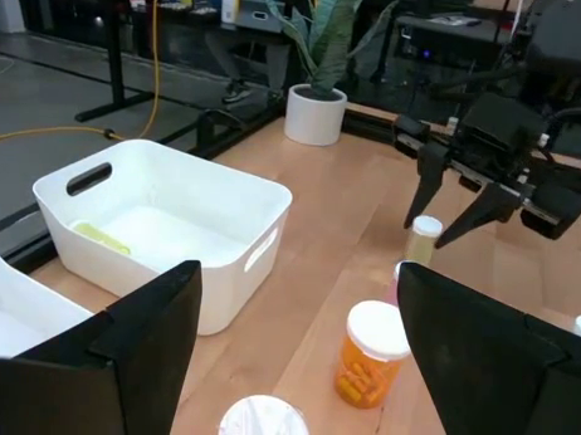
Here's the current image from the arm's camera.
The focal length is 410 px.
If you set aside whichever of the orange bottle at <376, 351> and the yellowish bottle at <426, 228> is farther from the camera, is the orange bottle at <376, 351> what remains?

yes

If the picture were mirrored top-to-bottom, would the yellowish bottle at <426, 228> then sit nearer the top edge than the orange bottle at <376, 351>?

no

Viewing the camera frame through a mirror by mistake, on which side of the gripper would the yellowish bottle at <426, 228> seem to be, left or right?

left

